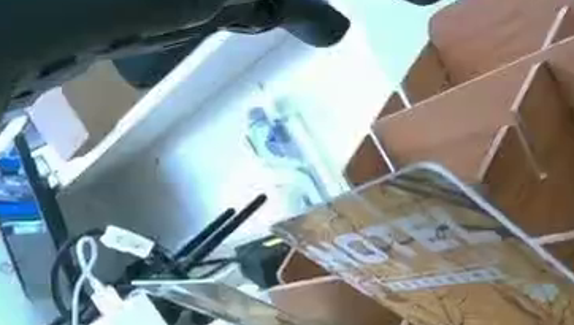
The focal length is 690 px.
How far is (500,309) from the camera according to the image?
10.0 cm

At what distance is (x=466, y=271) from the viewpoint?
0.094 meters

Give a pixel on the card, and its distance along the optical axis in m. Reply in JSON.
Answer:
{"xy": [473, 279], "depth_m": 0.096}

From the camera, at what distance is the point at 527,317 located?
0.097 m

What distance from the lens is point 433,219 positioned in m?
0.087
